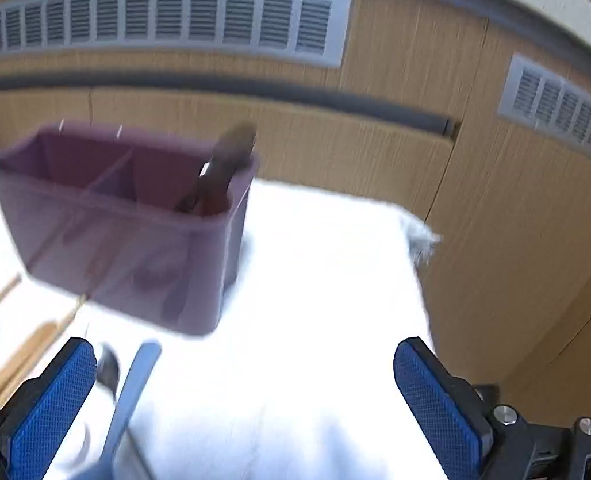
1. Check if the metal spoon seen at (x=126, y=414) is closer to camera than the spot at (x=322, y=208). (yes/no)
Yes.
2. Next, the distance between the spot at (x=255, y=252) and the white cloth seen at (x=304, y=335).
96 mm.
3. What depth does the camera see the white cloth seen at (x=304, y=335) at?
258 mm.
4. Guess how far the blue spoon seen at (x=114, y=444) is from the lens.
163 mm.
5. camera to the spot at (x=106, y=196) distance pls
214 mm.
